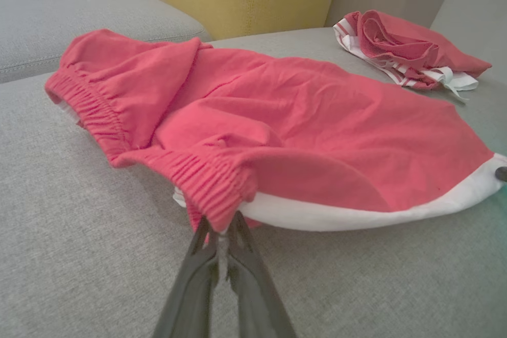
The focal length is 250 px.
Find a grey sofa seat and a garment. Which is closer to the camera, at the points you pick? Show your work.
Grey sofa seat: pixel (43, 235), depth ≈ 13.7 cm
Garment: pixel (399, 46), depth ≈ 29.4 cm
Comparison: 13.7 < 29.4
Answer: grey sofa seat
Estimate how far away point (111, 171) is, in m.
0.17
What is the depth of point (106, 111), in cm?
14.3
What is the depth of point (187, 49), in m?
0.18
